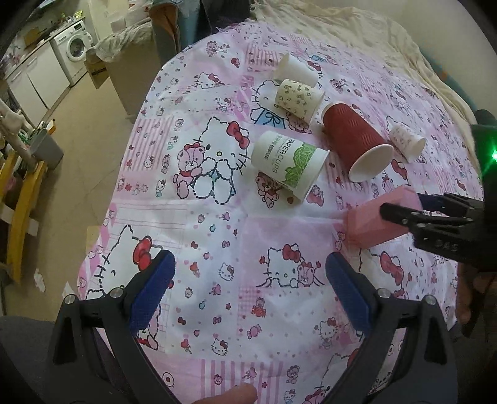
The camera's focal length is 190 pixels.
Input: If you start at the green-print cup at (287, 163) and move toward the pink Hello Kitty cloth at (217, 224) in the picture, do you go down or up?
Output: down
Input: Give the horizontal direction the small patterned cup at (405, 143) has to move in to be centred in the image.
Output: left
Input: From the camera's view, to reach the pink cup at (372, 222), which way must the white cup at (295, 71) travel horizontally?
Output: right
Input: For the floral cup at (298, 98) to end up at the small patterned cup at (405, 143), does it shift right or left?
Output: right
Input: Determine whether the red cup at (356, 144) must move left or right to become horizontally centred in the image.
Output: left
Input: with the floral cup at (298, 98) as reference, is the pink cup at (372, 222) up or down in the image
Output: down
